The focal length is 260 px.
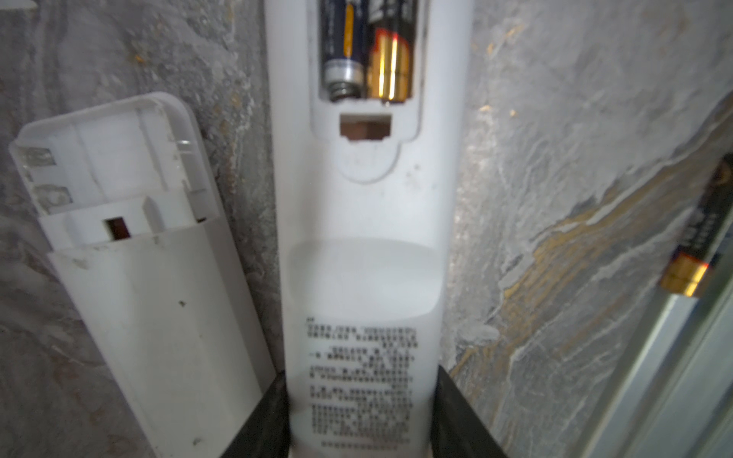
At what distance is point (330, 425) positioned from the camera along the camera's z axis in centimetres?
8.1

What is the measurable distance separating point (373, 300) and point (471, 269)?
42mm

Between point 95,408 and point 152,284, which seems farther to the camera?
point 95,408

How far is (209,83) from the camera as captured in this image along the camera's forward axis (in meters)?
0.078

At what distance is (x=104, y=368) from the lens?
112 mm

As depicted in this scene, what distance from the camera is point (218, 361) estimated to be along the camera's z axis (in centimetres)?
8.5

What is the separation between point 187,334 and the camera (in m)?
0.082

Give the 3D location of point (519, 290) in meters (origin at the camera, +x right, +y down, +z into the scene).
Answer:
(0.058, 0.018, 0.093)

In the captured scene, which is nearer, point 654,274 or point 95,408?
point 654,274

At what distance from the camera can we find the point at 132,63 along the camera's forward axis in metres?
0.078

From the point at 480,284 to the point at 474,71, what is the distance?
0.211 ft

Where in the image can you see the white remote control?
(365,258)

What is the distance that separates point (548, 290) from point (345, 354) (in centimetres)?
7.5

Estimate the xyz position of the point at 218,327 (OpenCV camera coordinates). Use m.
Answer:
(-0.045, 0.027, 0.083)

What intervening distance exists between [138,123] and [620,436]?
21.4cm

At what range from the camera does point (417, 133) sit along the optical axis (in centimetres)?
6.1

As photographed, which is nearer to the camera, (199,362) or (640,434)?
(199,362)

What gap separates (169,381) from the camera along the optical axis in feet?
0.288
